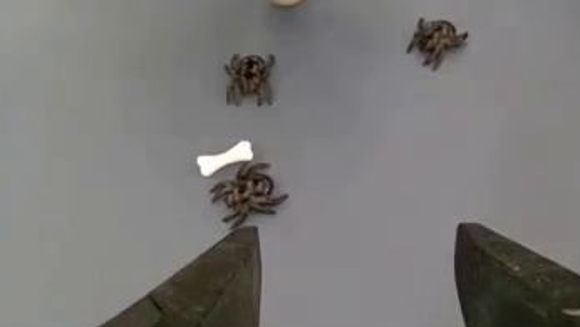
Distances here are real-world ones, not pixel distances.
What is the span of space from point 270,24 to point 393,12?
64 millimetres

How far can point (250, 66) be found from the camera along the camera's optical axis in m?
0.271

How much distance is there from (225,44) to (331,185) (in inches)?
3.73

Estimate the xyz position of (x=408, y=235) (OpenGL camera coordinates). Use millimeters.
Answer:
(50, -31, -230)

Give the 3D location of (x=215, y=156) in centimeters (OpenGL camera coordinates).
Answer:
(-3.4, 0.3, -24.9)

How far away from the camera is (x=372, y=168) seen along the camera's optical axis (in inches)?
9.63

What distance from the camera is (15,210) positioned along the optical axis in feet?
0.813

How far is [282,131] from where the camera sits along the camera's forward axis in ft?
0.839

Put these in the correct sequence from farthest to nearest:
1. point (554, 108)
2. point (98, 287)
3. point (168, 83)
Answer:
point (168, 83) → point (554, 108) → point (98, 287)

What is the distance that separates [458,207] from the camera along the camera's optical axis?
0.767 ft

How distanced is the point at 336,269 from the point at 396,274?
25mm

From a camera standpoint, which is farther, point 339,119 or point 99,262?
point 339,119

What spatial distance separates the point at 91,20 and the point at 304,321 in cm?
19.3

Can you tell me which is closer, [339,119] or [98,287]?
[98,287]

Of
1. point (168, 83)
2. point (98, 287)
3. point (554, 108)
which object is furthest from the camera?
point (168, 83)

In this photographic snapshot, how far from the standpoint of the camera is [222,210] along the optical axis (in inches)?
9.48

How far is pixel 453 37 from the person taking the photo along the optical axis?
26.8 cm

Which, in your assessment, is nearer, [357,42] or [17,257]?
[17,257]

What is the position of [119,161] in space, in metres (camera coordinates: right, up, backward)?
(-0.078, 0.001, -0.255)

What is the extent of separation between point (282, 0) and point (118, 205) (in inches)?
5.27

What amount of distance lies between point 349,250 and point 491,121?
0.091 meters

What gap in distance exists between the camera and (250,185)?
24.3 centimetres

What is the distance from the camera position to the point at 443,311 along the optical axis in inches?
8.48
